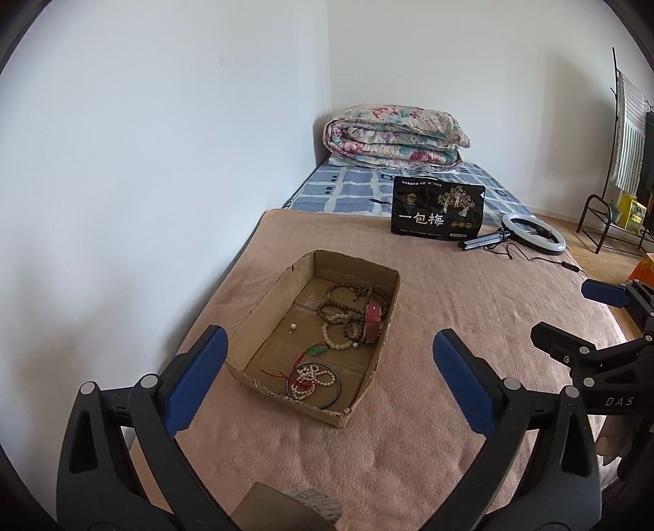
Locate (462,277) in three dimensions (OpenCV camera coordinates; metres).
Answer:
(0.279, 0.041, 0.468)

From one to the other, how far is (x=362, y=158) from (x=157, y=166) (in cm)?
101.4

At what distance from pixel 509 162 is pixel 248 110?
1.714 metres

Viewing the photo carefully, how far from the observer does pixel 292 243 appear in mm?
581

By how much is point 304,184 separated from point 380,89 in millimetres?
890

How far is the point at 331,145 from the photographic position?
111.3 centimetres

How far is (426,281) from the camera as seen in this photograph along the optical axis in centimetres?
46.4

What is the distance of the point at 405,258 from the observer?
529 mm

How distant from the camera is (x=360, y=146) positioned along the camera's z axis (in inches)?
43.86

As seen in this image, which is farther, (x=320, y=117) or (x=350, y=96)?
(x=350, y=96)

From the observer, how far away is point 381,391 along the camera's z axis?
28.9cm

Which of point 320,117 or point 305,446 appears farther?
point 320,117

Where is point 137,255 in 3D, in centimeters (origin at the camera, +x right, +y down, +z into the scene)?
(-26.3, -0.3, 27.7)

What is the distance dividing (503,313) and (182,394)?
1.608ft

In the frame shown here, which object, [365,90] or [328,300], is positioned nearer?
[328,300]

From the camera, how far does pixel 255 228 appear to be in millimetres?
641

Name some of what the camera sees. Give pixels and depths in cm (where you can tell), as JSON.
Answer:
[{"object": "single pearl", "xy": [293, 326], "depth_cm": 37.2}, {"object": "blue bangle", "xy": [312, 377]}, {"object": "black printed bag", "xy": [437, 212], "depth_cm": 55.5}, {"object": "small tripod", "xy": [488, 240], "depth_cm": 54.8}, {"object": "cream bead bracelet", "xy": [336, 337]}, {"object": "folded floral quilt", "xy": [393, 136], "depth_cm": 108.0}]

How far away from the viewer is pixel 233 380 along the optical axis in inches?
11.91
